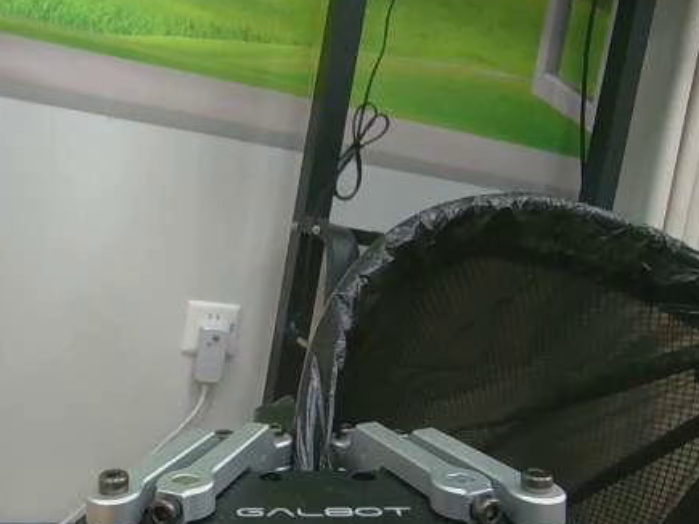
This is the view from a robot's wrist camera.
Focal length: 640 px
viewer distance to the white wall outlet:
0.999 metres.
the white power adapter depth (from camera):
0.985 metres.
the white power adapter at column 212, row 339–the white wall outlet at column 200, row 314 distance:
0.046 metres.
